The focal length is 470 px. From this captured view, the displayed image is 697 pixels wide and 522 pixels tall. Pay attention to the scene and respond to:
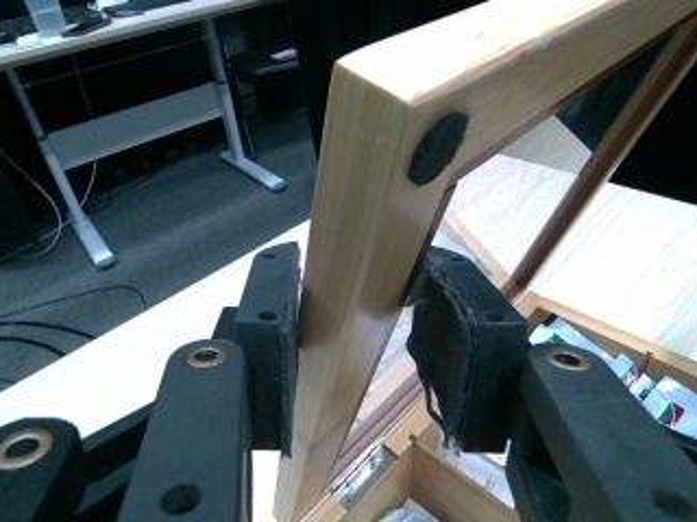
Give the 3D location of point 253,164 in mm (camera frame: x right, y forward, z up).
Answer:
(-443, 2178, 451)

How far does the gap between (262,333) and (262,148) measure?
246.1 centimetres

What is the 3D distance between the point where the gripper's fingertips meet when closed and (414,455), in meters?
0.179

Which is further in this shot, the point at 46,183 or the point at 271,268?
the point at 46,183

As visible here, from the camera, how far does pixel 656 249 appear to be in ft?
1.624

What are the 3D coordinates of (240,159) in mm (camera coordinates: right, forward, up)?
(-512, 2209, 479)

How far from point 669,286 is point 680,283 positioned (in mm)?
10

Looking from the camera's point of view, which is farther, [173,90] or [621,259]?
[173,90]

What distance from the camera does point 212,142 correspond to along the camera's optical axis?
247.6cm

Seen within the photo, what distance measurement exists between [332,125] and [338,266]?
0.079 feet

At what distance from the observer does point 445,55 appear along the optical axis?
6.7 centimetres

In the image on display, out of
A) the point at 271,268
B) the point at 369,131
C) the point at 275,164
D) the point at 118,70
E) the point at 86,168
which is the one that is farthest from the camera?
the point at 275,164

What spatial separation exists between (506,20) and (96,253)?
1.840m

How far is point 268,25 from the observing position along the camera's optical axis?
237.1 centimetres

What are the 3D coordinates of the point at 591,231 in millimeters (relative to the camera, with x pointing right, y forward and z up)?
(262, 528, 32)

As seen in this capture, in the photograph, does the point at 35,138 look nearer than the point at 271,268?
No

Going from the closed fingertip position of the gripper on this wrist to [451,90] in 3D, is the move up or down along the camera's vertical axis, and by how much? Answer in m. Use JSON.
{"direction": "up", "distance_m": 0.030}

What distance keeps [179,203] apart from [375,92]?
2.110m

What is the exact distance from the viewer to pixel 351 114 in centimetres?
6.4

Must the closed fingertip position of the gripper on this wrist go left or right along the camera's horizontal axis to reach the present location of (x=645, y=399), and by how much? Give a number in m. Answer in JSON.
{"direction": "right", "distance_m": 0.166}

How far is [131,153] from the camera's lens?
2.195 m

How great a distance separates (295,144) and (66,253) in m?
1.212

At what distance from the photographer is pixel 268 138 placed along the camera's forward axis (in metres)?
2.542

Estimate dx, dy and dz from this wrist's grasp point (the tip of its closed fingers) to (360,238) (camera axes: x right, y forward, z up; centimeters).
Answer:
(0.0, -4.0, 1.1)

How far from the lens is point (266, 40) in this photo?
2.404m

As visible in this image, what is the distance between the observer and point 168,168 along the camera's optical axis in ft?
7.634

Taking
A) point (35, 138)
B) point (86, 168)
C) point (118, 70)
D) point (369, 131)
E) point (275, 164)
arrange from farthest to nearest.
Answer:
point (275, 164)
point (86, 168)
point (118, 70)
point (35, 138)
point (369, 131)
